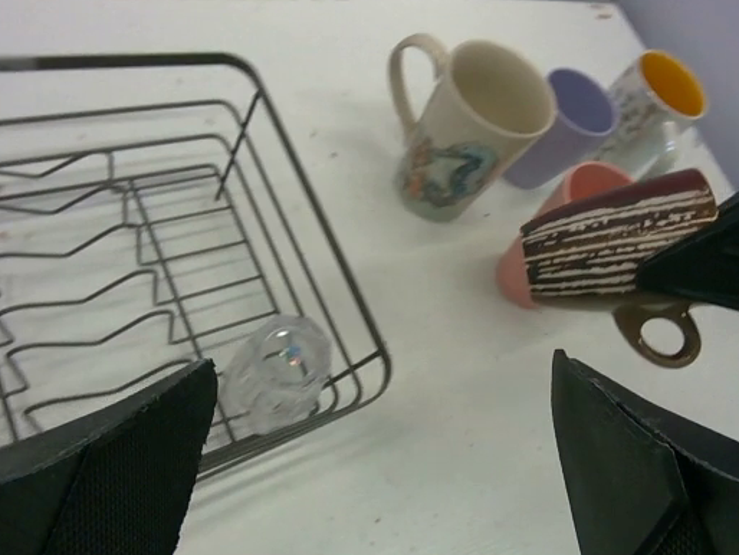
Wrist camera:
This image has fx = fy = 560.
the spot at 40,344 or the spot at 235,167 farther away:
spot at 235,167
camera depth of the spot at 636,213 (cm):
24.4
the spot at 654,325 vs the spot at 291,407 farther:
spot at 654,325
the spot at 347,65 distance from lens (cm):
57.5
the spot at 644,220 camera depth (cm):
24.1
